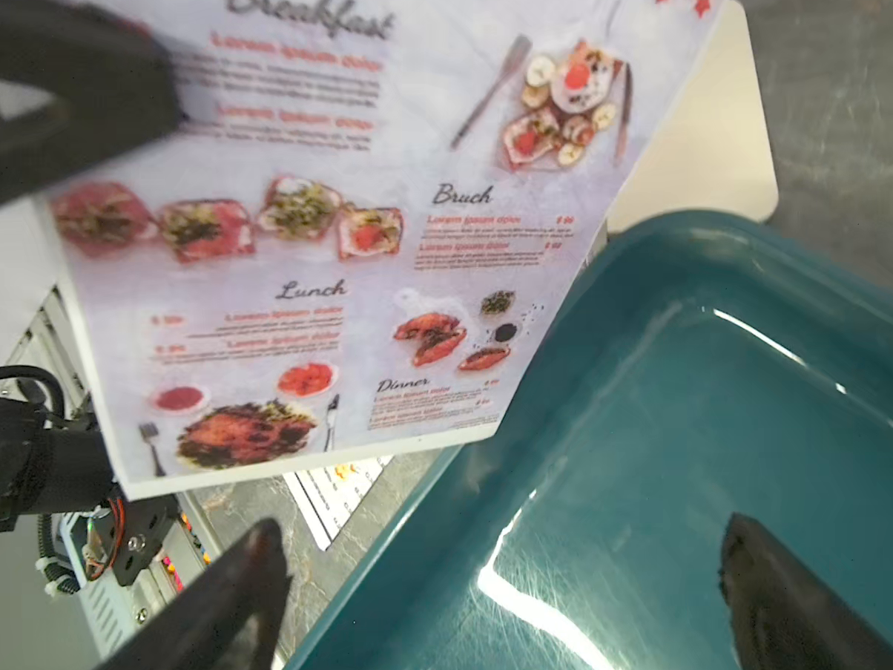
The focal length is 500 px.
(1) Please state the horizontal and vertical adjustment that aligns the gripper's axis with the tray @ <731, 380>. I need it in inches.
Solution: It's 4.5 inches right and 2.8 inches down.
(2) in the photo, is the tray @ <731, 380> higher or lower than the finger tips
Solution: The tray @ <731, 380> is higher in the photo.
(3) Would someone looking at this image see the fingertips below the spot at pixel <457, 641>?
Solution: No.
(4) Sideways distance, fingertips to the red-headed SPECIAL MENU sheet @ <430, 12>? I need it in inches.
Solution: Estimate: 0.6 inches left.
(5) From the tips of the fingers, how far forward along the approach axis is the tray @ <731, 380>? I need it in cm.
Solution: 13.9 centimeters from the fingertips.
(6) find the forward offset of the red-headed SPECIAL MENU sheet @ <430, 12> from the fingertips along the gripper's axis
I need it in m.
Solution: Roughly 0.056 meters.
